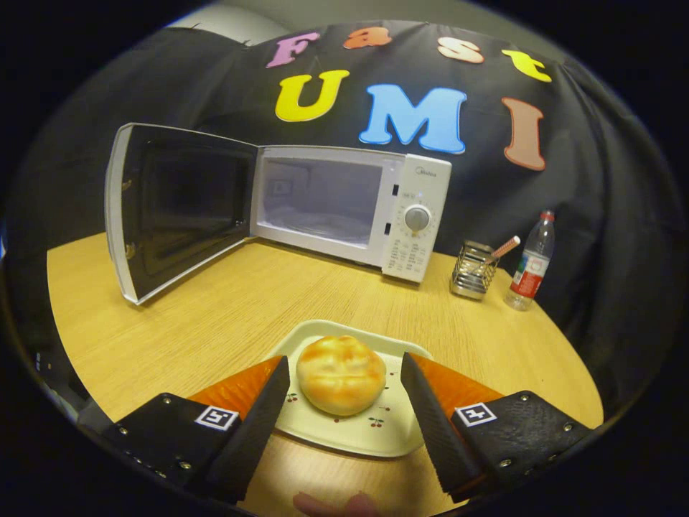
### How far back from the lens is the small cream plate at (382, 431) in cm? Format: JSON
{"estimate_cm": 13.4}

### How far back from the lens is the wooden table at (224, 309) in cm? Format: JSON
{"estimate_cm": 28.9}

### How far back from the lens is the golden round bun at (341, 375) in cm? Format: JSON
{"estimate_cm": 14.7}

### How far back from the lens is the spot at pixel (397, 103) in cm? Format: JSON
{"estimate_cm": 60.5}

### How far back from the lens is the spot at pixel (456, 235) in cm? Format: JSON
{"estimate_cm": 67.3}

